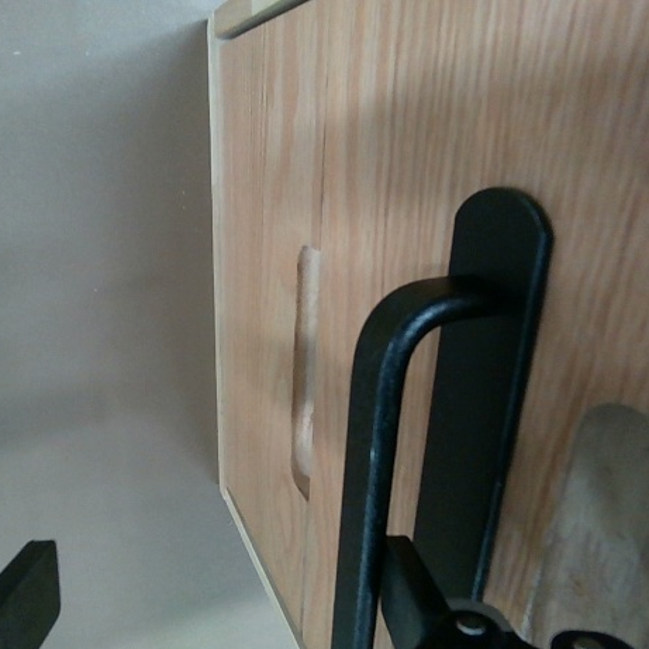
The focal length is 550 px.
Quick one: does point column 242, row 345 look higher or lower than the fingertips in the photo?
higher
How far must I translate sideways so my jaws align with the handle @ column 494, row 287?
6.8 centimeters right
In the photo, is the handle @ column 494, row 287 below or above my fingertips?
above
